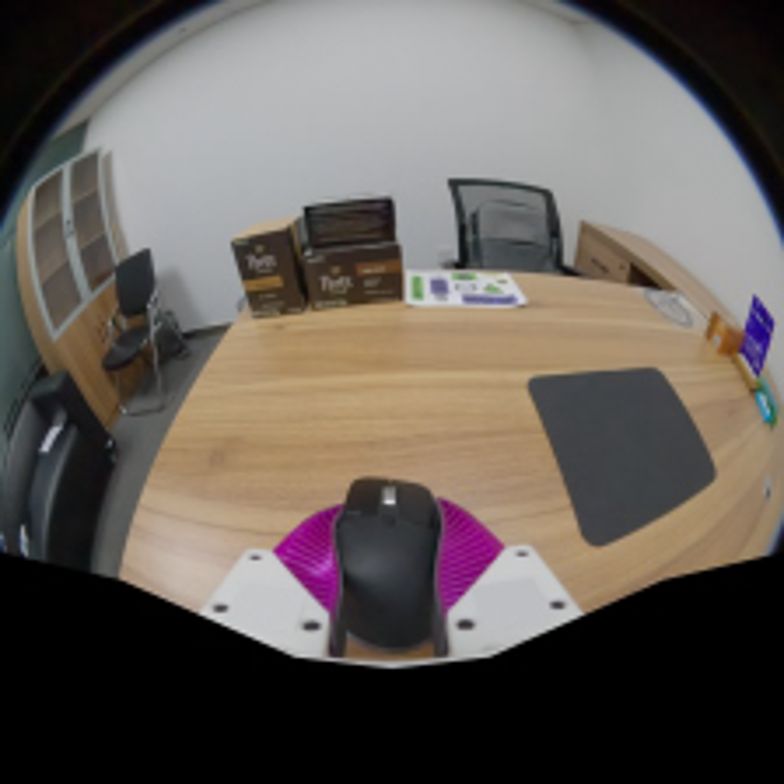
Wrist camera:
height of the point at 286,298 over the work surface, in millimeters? approximately 29 mm
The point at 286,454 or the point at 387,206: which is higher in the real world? the point at 387,206
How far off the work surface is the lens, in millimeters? approximately 234 mm
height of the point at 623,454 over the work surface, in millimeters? approximately 0 mm
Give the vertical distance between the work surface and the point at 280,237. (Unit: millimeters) approximately 132 mm
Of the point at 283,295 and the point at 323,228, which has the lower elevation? the point at 283,295
